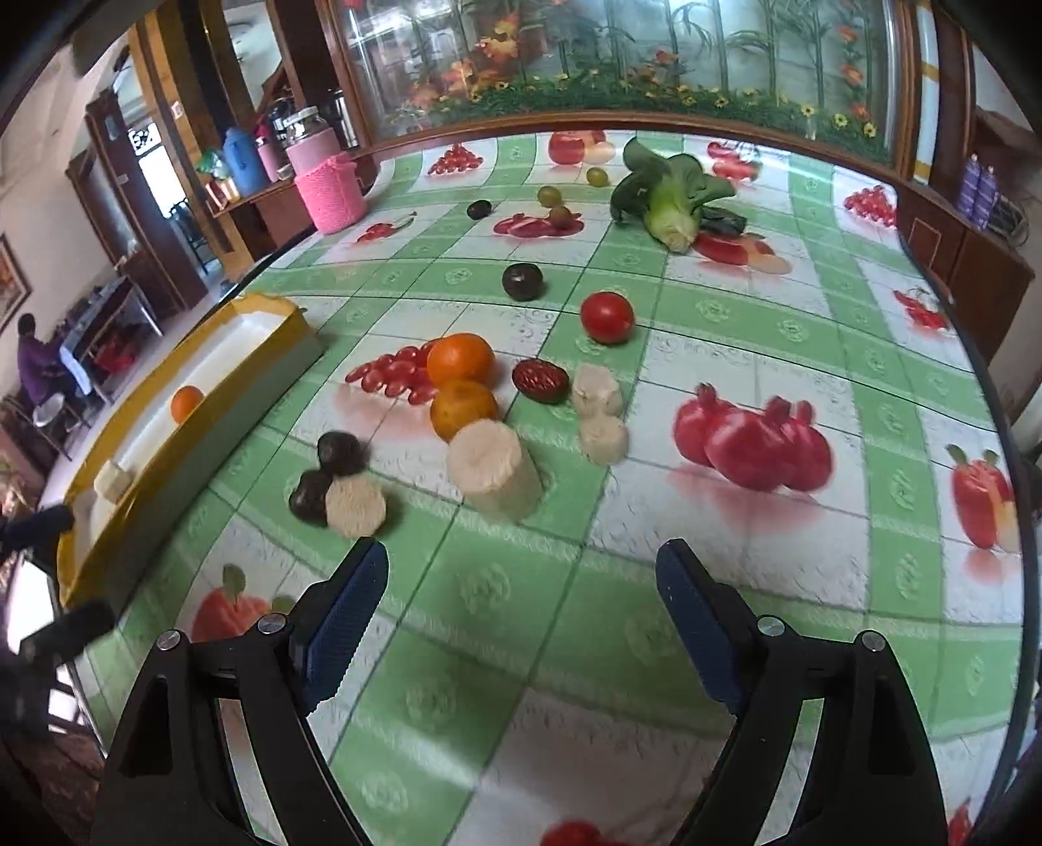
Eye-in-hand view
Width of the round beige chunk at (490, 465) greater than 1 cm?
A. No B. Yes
B.
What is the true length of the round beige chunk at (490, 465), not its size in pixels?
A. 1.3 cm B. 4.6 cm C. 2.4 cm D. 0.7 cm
B.
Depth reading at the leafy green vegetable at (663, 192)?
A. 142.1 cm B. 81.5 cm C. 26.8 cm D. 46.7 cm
C.
